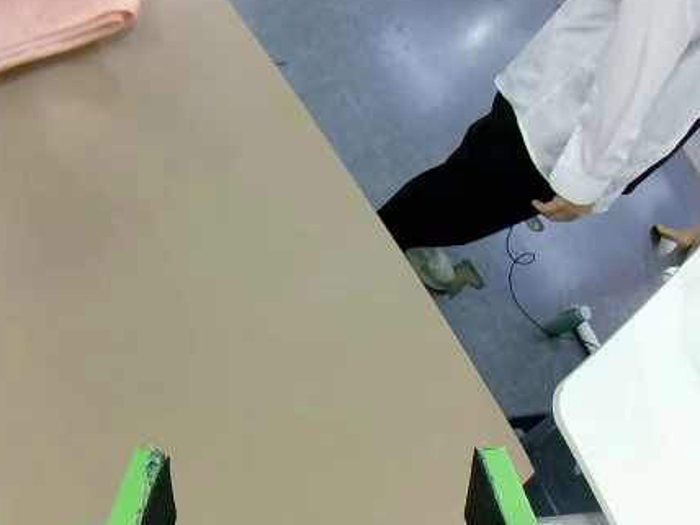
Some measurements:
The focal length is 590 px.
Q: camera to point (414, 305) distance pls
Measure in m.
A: 0.756
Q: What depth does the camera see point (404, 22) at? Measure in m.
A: 2.382
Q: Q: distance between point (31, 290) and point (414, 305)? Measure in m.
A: 0.463
